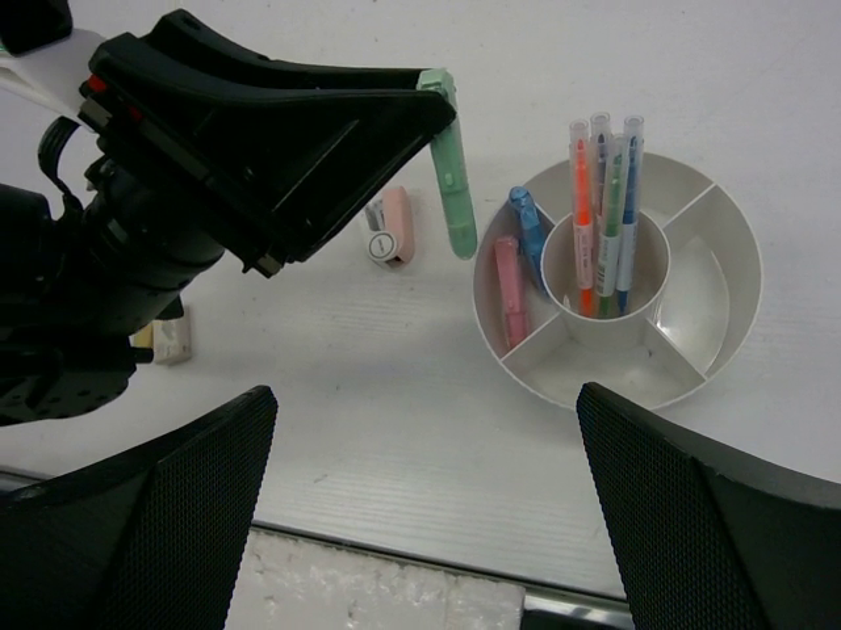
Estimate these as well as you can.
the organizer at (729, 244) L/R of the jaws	right
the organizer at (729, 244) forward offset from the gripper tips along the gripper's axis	0.131 m
